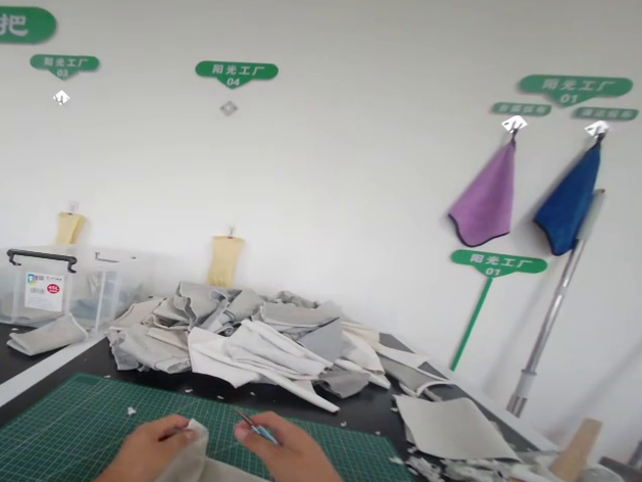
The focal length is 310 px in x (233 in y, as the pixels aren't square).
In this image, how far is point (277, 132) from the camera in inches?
51.42

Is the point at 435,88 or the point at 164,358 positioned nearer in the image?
the point at 164,358

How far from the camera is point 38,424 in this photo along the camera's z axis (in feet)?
1.104

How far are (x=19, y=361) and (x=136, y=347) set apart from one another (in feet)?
1.114

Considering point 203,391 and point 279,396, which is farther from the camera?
point 279,396

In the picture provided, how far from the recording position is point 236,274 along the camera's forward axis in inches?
52.01

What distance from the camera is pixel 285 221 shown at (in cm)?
131.9

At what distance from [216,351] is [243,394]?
0.435 ft

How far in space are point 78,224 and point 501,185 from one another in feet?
5.722

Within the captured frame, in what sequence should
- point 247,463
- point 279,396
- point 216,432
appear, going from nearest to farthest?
point 247,463 < point 216,432 < point 279,396

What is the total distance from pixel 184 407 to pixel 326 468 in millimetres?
317

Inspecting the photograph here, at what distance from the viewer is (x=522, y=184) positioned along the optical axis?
148.9 centimetres

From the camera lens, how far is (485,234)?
151.0 centimetres

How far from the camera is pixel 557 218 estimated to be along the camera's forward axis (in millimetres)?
1568

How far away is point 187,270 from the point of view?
1317mm

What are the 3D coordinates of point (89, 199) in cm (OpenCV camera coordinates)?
(-104.4, -28.2, 123.8)

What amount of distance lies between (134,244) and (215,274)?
1.423 ft

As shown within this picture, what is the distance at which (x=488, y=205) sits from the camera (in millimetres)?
1487

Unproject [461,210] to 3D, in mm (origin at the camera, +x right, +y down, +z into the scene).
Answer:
(492, -143, 1497)

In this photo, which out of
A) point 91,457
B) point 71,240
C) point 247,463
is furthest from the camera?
point 71,240

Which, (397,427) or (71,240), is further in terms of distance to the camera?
(71,240)

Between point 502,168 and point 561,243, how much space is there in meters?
0.453

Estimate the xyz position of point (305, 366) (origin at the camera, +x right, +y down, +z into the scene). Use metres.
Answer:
(-0.032, 0.400, 0.759)
